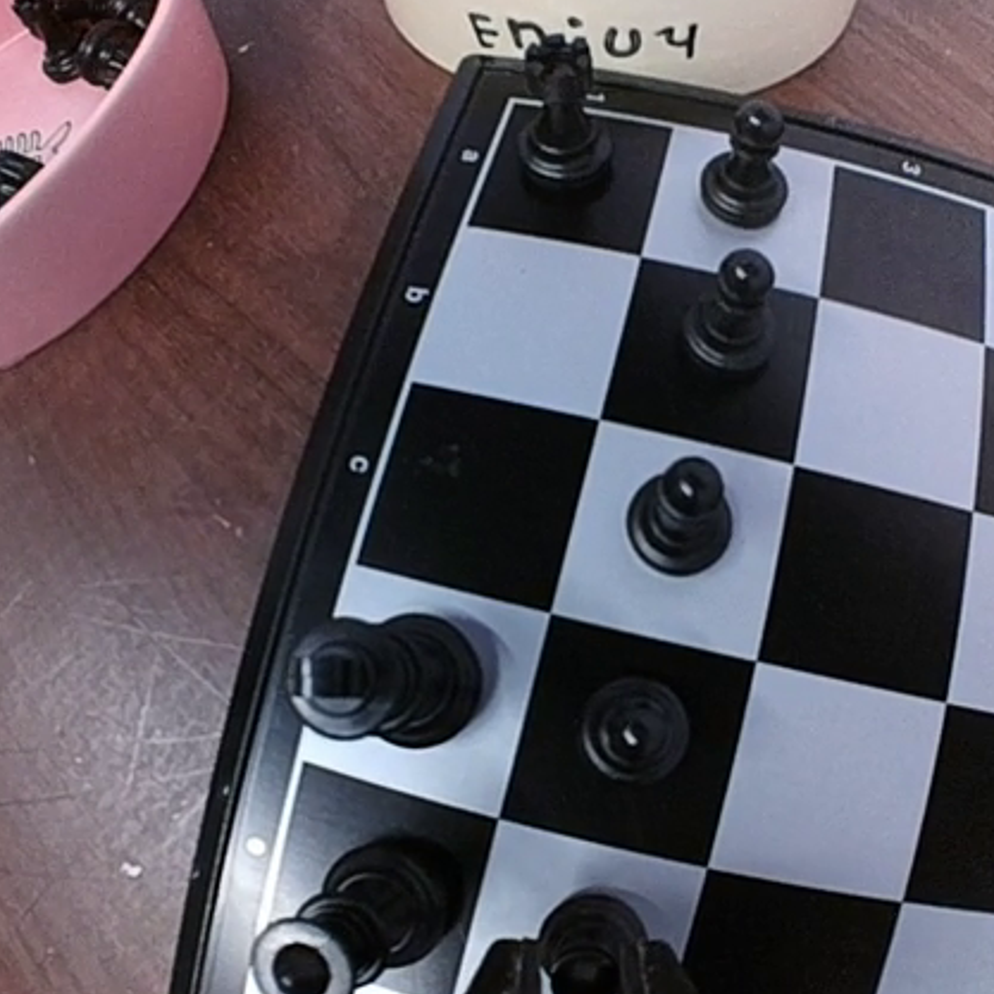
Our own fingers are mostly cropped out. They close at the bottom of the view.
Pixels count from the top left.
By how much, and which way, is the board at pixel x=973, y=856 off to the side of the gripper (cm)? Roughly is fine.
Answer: right by 6 centimeters
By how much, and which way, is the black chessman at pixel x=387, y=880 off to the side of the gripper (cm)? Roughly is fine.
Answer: left by 3 centimeters
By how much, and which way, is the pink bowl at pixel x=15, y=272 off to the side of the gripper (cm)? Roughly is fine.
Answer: left by 11 centimeters
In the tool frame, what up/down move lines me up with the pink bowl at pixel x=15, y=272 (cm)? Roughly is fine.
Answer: up by 8 centimeters
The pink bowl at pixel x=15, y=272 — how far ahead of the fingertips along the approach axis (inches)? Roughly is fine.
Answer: about 3 inches
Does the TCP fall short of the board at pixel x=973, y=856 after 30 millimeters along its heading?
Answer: no
